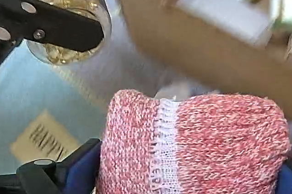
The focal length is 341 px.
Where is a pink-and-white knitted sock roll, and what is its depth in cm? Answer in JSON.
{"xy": [195, 158], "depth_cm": 11.2}
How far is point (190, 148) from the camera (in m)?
0.114
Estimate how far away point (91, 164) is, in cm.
11.3
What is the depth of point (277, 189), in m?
0.114
